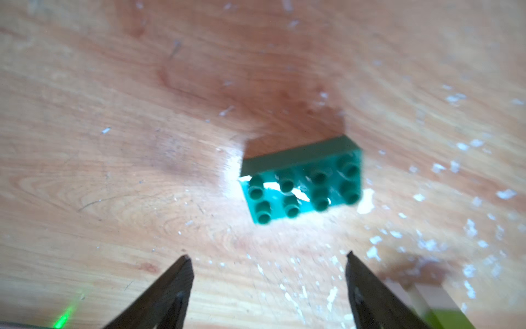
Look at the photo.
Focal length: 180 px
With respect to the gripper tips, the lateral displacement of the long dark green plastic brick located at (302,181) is 2 cm right.
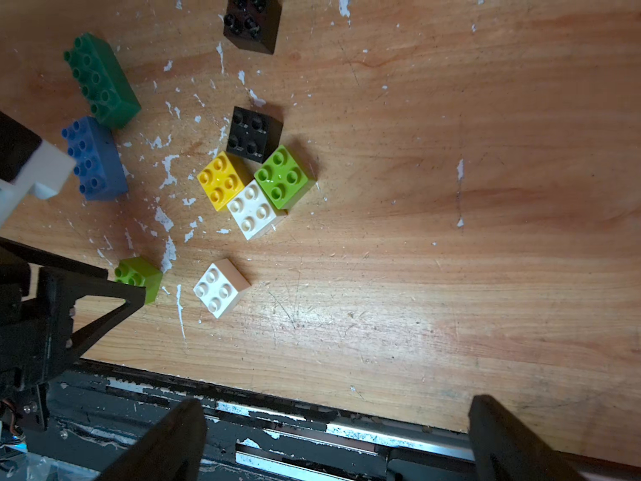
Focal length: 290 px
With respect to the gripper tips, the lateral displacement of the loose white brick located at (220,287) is 10 cm left.
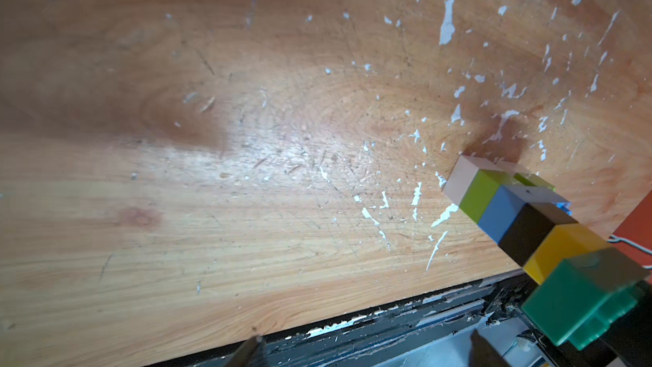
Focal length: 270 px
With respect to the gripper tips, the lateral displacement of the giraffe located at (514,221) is 9 cm right.
